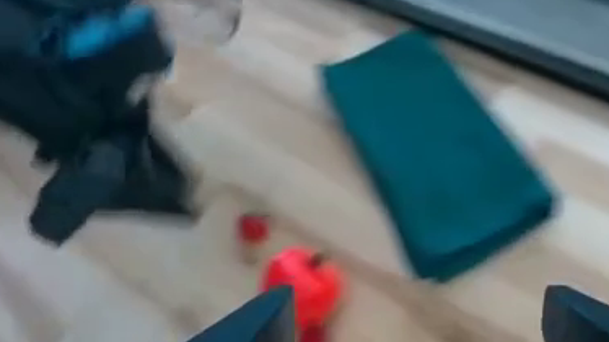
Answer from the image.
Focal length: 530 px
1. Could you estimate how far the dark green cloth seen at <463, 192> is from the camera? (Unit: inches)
16.3 in
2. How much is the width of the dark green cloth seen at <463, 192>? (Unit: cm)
11.2 cm
